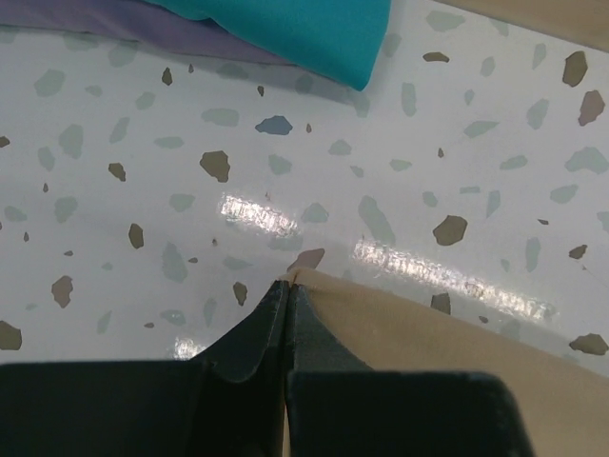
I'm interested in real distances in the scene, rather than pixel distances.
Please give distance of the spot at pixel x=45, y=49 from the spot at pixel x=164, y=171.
10.4 cm

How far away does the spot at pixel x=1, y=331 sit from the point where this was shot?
20.1 cm

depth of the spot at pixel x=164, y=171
20.4 cm

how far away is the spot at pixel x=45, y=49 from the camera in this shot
21.3 cm

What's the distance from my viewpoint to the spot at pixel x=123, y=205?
20.4 cm

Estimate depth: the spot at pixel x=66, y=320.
20.0 cm

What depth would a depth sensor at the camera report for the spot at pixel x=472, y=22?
20.4 cm

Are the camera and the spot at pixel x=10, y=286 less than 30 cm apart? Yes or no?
Yes

